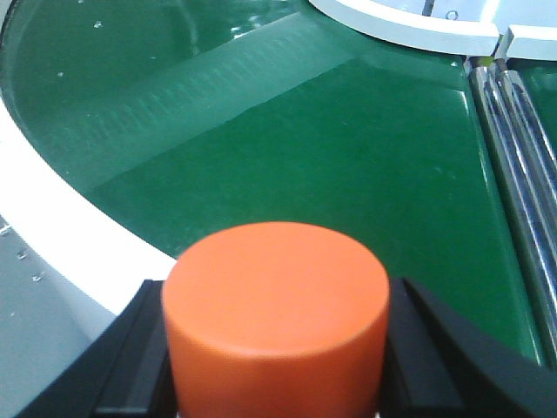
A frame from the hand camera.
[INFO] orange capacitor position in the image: 277,305
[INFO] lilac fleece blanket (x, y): Not in frame.
